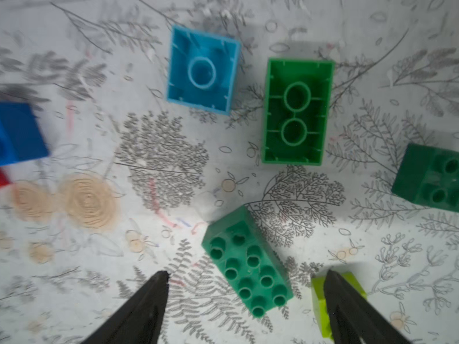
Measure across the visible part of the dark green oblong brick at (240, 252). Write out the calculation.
Actual size ≈ 6.6 cm
Edges: (219, 219), (275, 307)
Size in pixels = √((275 − 219)² + (307 − 219)²) = 104 px
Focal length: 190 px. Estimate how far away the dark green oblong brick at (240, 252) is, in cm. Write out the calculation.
Depth = focal length × actual size / size in pixels = 190 × 6.6 / 104 = 12.1 cm
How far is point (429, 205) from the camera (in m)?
0.110
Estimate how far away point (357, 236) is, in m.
0.138
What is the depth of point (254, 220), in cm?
13.5
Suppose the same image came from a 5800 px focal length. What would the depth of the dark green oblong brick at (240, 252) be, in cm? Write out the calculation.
Depth = focal length × actual size / size in pixels = 5800 × 6.6 / 104 = 368.1 cm
